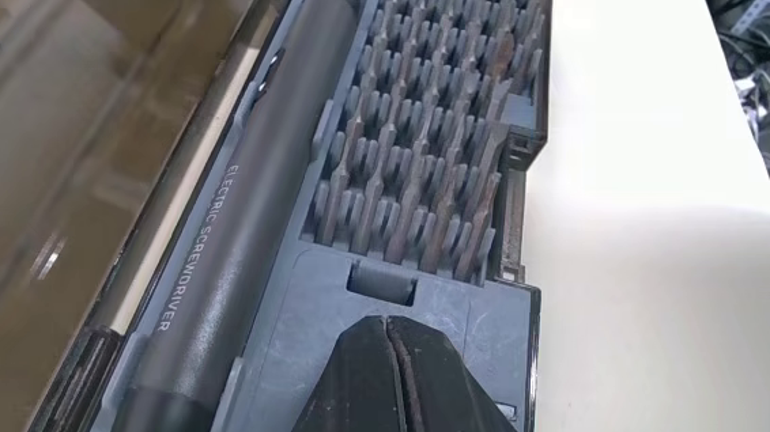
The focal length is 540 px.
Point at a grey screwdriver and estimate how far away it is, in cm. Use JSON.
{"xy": [166, 412], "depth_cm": 8.6}
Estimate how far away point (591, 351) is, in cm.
13.3
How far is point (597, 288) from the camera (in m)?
0.142
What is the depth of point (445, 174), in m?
0.123
